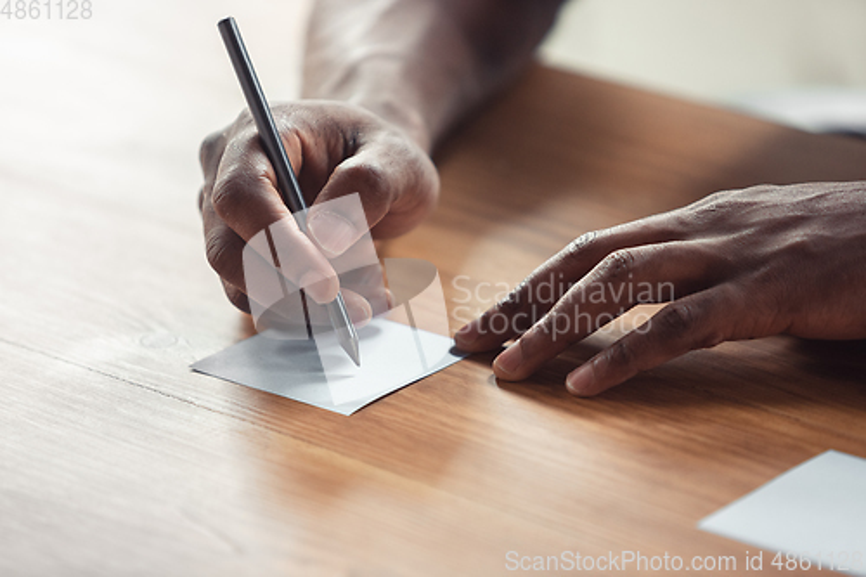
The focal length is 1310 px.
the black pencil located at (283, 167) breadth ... 0.6 cm
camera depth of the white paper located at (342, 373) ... 50.1 cm
